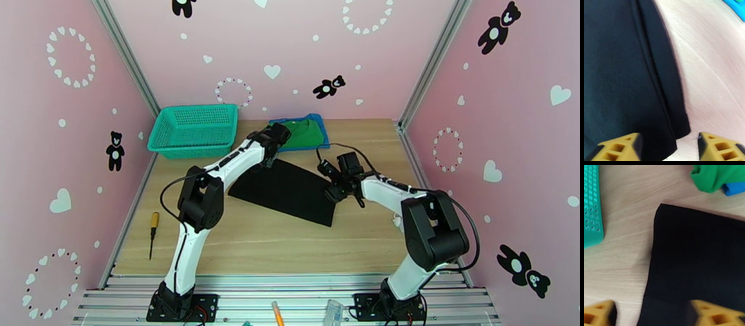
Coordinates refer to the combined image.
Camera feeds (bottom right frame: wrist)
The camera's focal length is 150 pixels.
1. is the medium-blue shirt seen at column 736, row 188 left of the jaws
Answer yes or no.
no
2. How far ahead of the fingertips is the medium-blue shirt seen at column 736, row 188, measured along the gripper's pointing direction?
Around 7.6cm forward.
